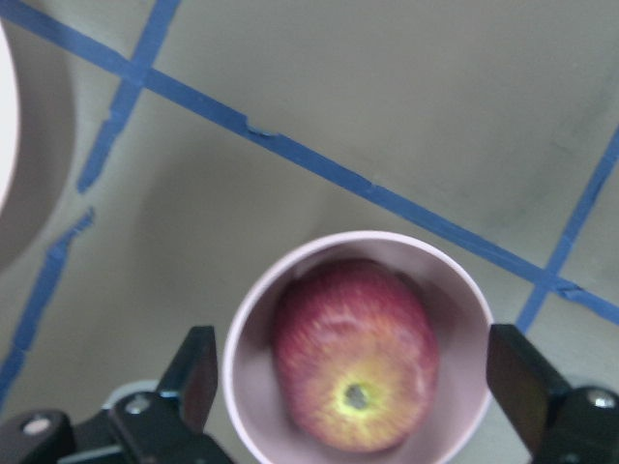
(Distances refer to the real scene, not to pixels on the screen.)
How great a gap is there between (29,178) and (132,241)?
5.4cm

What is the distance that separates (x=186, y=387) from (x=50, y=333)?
0.15 metres

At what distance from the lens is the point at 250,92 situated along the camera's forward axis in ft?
0.72

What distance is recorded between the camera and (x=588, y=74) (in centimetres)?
24.1

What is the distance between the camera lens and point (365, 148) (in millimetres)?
231

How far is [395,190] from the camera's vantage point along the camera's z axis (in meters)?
0.24

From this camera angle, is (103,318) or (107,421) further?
(103,318)

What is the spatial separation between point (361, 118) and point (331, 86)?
2.2 cm

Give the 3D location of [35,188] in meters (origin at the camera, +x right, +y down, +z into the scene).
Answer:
(-0.133, -0.020, 0.212)

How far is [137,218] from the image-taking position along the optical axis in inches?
8.72

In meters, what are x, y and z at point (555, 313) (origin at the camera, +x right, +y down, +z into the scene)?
(0.139, 0.049, 0.263)

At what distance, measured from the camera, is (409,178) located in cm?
23.7

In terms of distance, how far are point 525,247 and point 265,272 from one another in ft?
0.48

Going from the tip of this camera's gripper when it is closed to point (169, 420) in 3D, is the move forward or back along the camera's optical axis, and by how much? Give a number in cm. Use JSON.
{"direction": "back", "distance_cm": 6.4}

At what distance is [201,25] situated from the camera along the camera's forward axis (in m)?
0.21

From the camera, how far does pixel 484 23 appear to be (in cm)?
22.8

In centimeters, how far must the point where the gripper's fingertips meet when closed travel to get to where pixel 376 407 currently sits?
3.8

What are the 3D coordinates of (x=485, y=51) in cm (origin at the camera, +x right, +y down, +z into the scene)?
(8.6, -9.1, 23.1)

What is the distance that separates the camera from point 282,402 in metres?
0.22

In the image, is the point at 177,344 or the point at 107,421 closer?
the point at 107,421

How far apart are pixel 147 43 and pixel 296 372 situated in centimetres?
16.2

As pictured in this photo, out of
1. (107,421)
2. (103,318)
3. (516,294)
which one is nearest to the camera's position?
(107,421)

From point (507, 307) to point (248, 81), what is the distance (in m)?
0.19

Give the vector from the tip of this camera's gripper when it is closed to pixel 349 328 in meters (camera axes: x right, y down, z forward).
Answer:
(0.001, 0.000, 0.019)

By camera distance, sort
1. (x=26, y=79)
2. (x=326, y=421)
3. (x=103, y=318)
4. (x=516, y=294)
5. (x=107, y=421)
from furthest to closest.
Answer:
(x=516, y=294) > (x=103, y=318) > (x=26, y=79) > (x=326, y=421) > (x=107, y=421)

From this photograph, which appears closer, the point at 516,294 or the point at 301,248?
the point at 301,248

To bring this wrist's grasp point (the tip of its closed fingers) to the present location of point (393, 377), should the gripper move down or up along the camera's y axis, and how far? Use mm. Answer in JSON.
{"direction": "down", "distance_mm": 19}
